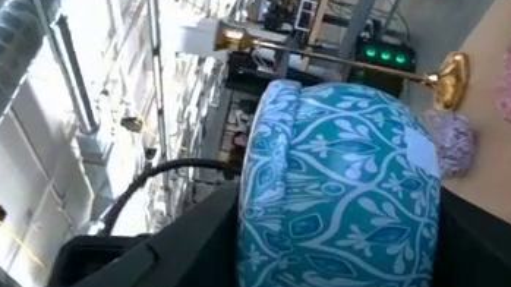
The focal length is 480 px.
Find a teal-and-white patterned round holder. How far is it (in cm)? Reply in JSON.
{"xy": [340, 177], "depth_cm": 8.8}
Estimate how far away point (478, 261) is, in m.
0.08
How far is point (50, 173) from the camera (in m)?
4.22
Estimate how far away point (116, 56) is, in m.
4.59
